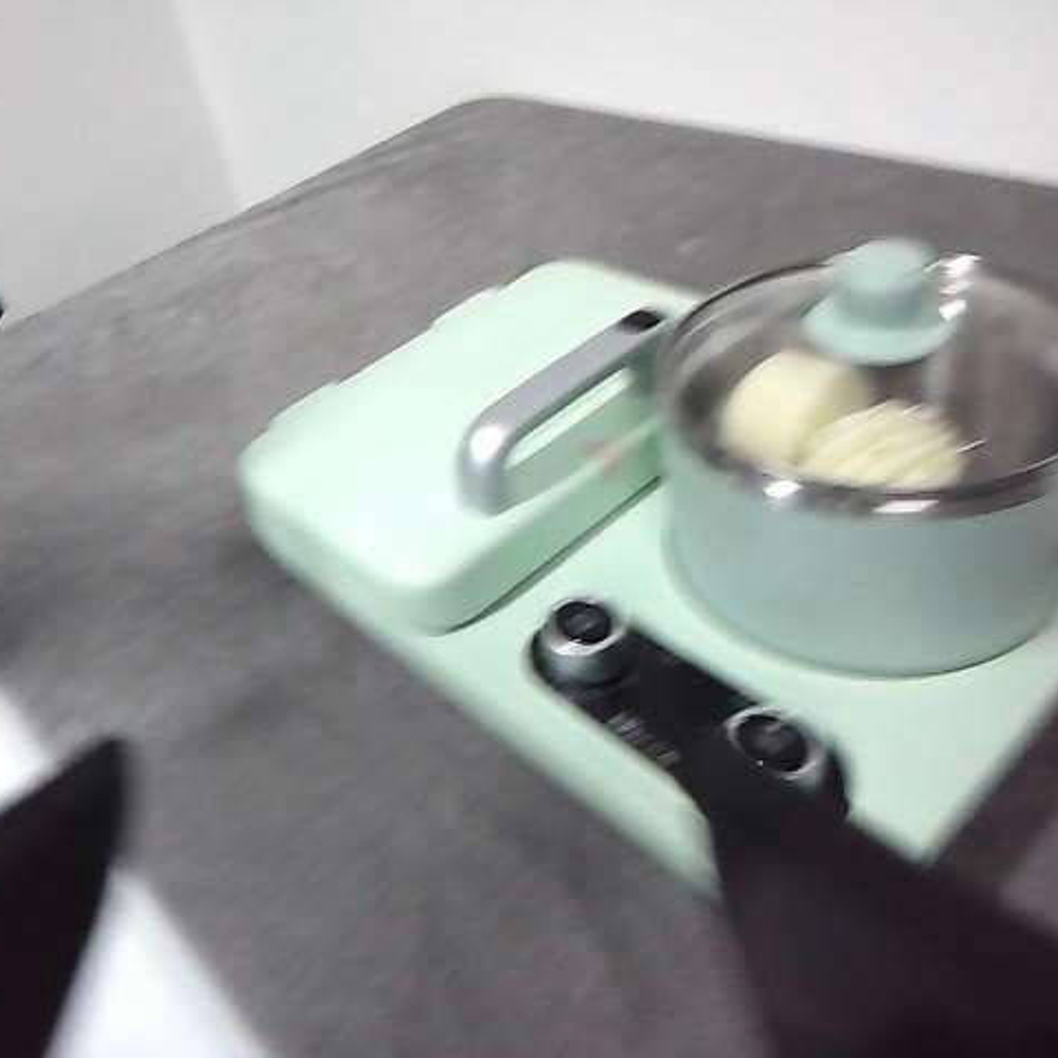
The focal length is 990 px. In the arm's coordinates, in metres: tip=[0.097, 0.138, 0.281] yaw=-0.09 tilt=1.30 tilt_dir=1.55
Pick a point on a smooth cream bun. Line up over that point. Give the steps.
Smooth cream bun: pixel (785, 406)
Going straight down, the gripper lands: below the image
Gap right in the image ~ 0.120 m
Gap up in the image ~ 0.260 m
Image right, in the arm's axes = (cos(yaw), sin(yaw)) = (cos(-0.09), sin(-0.09)) = (0.996, -0.090)
Image up, in the arm's axes = (-sin(yaw), cos(yaw)) = (0.090, 0.996)
Move = gap right * image right + gap up * image up = 0.120 * (0.996, -0.090) + 0.260 * (0.090, 0.996) = (0.143, 0.248) m
New position = tip + move = (0.097, 0.138) + (0.143, 0.248) = (0.240, 0.386) m
Distance to move = sqrt(0.143**2 + 0.248**2) = 0.286 m
Lined up before moving (within 0.02 m)? 0.286 >= 0.02, so no
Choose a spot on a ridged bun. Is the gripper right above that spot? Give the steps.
Ridged bun: pixel (891, 446)
Going straight down, the gripper lands: below the image
Gap right in the image ~ 0.148 m
Gap up in the image ~ 0.227 m
Image right, in the arm's axes = (cos(yaw), sin(yaw)) = (cos(-0.09), sin(-0.09)) = (0.996, -0.090)
Image up, in the arm's axes = (-sin(yaw), cos(yaw)) = (0.090, 0.996)
Move = gap right * image right + gap up * image up = 0.148 * (0.996, -0.090) + 0.227 * (0.090, 0.996) = (0.168, 0.213) m
New position = tip + move = (0.097, 0.138) + (0.168, 0.213) = (0.265, 0.351) m
Distance to move = sqrt(0.168**2 + 0.213**2) = 0.271 m
Lined up (within 0.02 m)? 0.271 >= 0.02, so no
